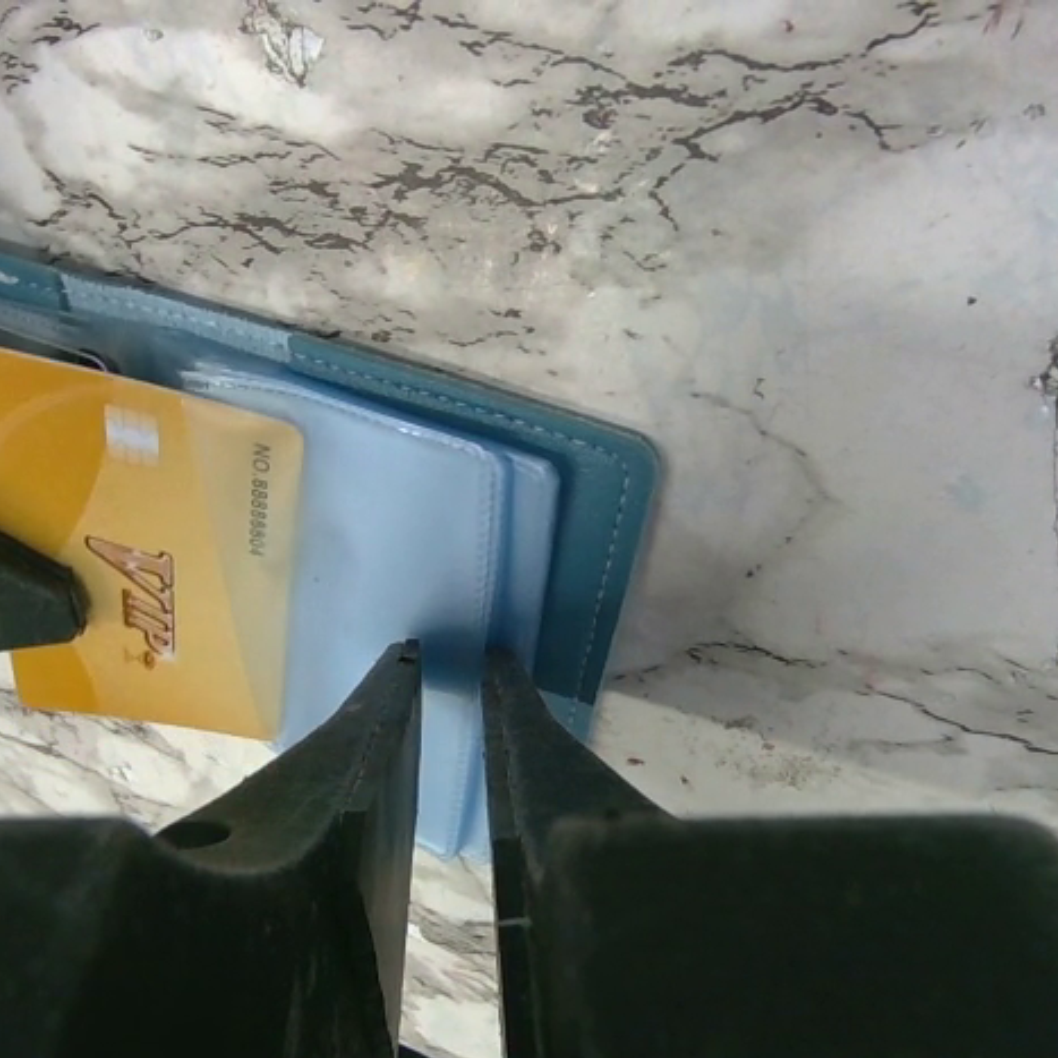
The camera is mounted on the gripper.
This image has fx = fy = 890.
the yellow-gold credit card - width (centimetres): 5.3
viewer distance to the yellow-gold credit card (centimetres): 15.0
